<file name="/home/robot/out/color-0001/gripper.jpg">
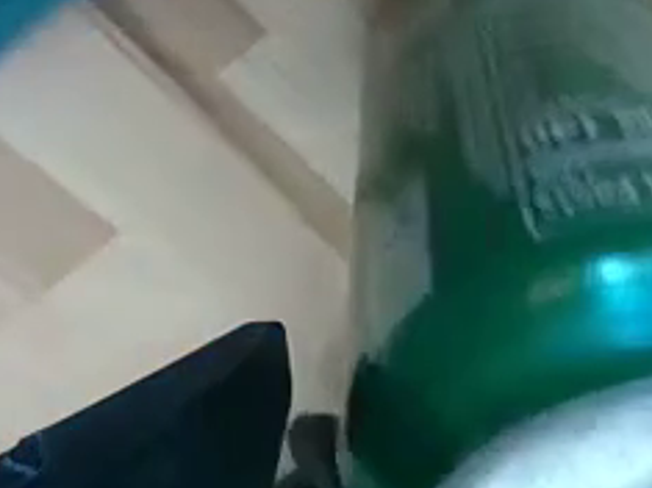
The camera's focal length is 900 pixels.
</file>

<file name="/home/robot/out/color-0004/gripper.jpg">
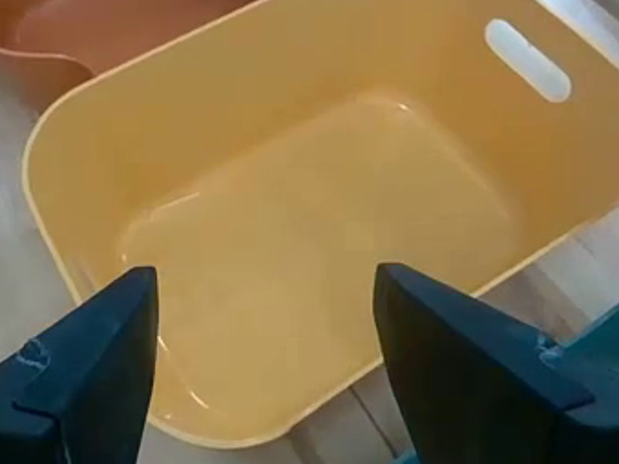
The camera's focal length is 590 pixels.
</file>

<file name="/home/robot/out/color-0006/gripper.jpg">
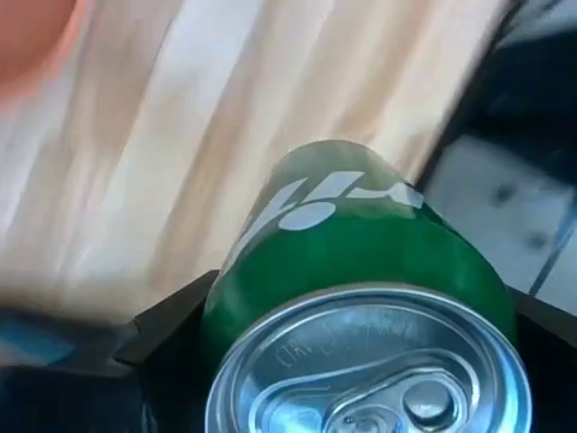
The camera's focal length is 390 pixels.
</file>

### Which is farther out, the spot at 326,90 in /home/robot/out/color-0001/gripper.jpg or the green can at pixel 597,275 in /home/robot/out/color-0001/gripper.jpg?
Farther: the spot at 326,90 in /home/robot/out/color-0001/gripper.jpg

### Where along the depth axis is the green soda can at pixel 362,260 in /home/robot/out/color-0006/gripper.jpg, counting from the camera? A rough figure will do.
Looks like 7 centimeters.

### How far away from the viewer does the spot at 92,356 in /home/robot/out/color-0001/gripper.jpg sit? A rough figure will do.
The spot at 92,356 in /home/robot/out/color-0001/gripper.jpg sits about 24 centimeters away.

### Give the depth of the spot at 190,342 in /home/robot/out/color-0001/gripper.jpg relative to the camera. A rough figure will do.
The camera is 23 centimeters from the spot at 190,342 in /home/robot/out/color-0001/gripper.jpg.

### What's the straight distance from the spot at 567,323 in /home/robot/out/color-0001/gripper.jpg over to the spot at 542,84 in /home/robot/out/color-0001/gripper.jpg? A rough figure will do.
Around 4 centimeters, point to point.

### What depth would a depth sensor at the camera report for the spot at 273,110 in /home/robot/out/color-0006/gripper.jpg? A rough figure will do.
Its depth is about 28 centimeters.

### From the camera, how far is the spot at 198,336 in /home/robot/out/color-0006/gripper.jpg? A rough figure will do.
Depth: 8 centimeters.

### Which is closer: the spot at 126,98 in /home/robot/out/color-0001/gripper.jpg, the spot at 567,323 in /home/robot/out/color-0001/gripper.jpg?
The spot at 567,323 in /home/robot/out/color-0001/gripper.jpg, by the look of it.

